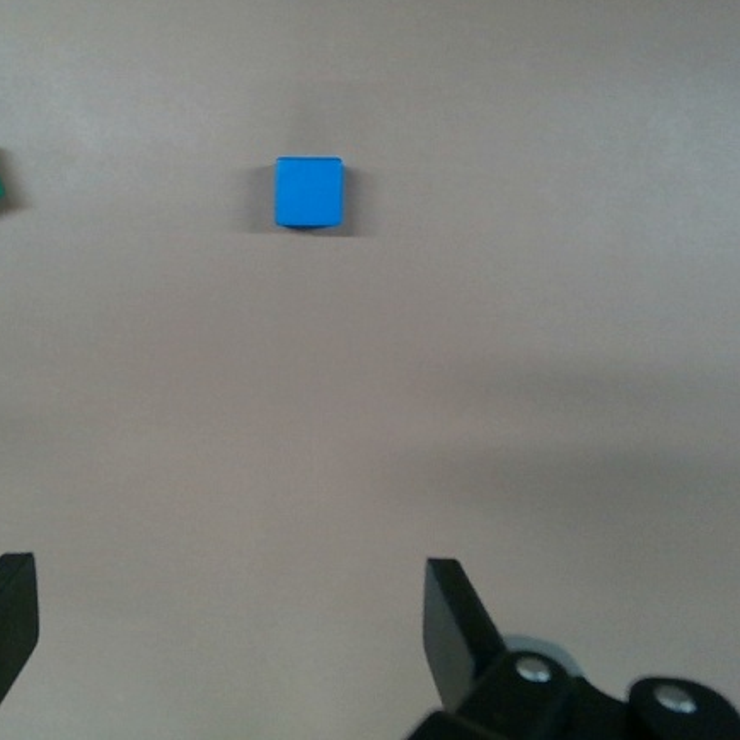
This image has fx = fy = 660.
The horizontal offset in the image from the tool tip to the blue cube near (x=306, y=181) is 0.031m to the right.
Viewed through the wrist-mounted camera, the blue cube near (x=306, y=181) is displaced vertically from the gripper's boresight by 0.133m up.
